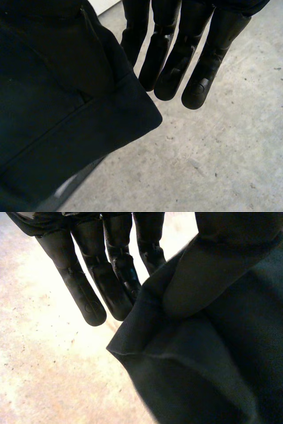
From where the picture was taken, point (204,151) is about 604 millimetres away.
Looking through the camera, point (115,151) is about 649 millimetres away.
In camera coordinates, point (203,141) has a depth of 617 millimetres.
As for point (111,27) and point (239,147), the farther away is point (111,27).
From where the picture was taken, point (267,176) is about 545 millimetres away.
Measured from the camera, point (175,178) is 582 millimetres away.
